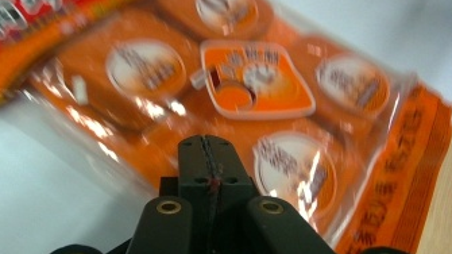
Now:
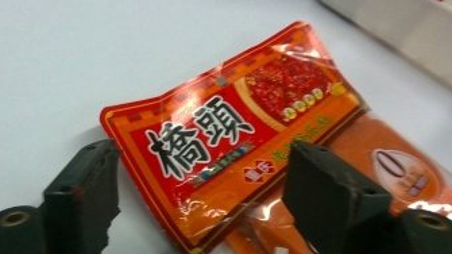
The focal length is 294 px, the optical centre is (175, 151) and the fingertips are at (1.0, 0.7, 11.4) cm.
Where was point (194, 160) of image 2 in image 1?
[6, 25]
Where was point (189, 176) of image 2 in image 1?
[0, 40]
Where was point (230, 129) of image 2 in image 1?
out of view
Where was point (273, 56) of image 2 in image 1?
out of view
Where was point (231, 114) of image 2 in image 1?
out of view
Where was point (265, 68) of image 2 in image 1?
out of view
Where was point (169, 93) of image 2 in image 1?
out of view
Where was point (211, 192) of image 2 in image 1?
[22, 50]
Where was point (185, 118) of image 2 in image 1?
out of view
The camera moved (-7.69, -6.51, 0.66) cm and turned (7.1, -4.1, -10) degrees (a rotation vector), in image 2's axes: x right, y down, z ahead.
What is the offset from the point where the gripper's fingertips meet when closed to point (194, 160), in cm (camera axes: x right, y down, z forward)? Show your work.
In image 1: (6, 25)
Lens distortion: small
Corrected for the turn = (6, 25) rotated by (-7.1, 4.1, 10) degrees = (59, 46)
Parallax in x = 59 - 194 = -135 px
Pixels from centre = 59 - 175 = -116 px
Depth = (focal length * move right - pixels from centre * move ahead) / parallax = (294 * (-7.69) - (-116) * 0.66) / (-135) = (-2260.86 - (-76.56)) / (-135) = -2184.3 / (-135) = 16.2 cm
Right of the camera = (x - centre x) * depth / focal length = (194 - 175) * 16.2 / 294 = 1.0 cm
Down from the camera = (y - centre y) * depth / focal length = (160 - 151) * 16.2 / 294 = 0.5 cm
From the fingertips = (right, down, depth) - fingertips = (1.0, 0.5, 16.2) - (1.0, 0.7, 11.4) = (0.0, -0.2, 4.8) cm
Between the fingers? no
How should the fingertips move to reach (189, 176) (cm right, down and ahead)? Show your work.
In image 1: (0, 40)
Lens distortion: small
Corrected for the turn = (0, 40) rotated by (-7.1, 4.1, 10) degrees = (51, 59)
Parallax in x = 51 - 189 = -138 px
Pixels from centre = 51 - 175 = -124 px
Depth = (focal length * move right - pixels from centre * move ahead) / parallax = (294 * (-7.69) - (-124) * 0.66) / (-138) = (-2260.86 - (-81.84)) / (-138) = -2179.02 / (-138) = 15.8 cm
Right of the camera = (x - centre x) * depth / focal length = (189 - 175) * 15.8 / 294 = 0.8 cm
Down from the camera = (y - centre y) * depth / focal length = (176 - 151) * 15.8 / 294 = 1.3 cm
From the fingertips = (right, down, depth) - fingertips = (0.8, 1.3, 15.8) - (1.0, 0.7, 11.4) = (-0.2, 0.6, 4.4) cm
Between the fingers? no
